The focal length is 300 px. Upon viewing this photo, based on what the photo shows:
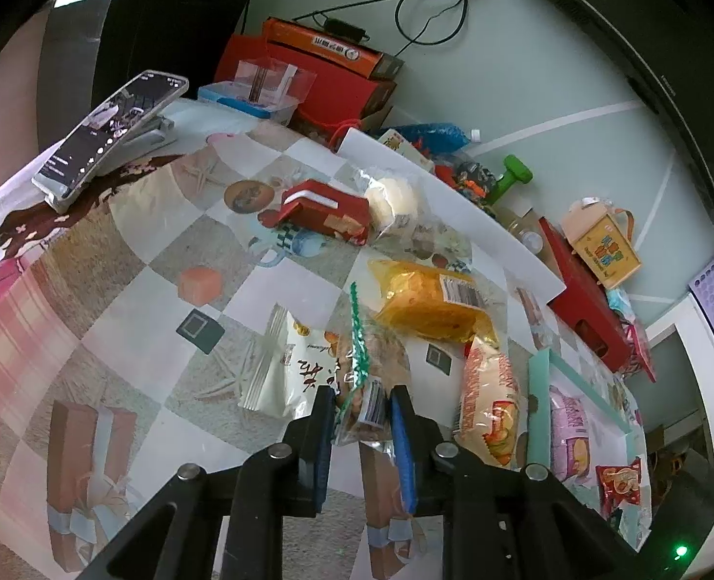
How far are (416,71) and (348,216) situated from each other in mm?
509

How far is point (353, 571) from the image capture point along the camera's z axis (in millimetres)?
103

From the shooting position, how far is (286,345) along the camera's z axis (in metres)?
0.170

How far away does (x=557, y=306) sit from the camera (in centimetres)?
45.9

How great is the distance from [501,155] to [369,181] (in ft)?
1.577

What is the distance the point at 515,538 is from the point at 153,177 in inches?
10.18

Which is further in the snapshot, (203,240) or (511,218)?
(511,218)

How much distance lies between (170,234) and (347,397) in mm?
162

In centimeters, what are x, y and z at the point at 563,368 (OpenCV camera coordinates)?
(23.5, 8.3, 27.4)

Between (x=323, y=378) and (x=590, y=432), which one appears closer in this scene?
(x=323, y=378)

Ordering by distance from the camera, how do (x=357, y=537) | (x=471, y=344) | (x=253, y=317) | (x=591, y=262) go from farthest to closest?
(x=591, y=262), (x=471, y=344), (x=253, y=317), (x=357, y=537)

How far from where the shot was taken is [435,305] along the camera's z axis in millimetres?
199

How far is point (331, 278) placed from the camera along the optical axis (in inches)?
8.66

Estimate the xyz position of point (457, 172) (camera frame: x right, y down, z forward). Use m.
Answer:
(0.200, -0.241, 0.551)

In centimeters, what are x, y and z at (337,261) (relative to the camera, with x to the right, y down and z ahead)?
(-1.5, -2.2, 23.4)

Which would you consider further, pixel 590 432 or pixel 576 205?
pixel 576 205

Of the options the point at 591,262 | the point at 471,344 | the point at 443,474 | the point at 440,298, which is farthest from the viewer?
the point at 591,262

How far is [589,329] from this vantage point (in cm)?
47.3

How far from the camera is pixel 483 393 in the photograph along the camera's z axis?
0.607 ft

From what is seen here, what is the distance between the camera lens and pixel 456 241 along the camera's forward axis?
1.108 ft

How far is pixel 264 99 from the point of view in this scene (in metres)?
0.370

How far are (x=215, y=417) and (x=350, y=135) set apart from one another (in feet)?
1.157

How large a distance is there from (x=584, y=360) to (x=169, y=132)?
0.627 m
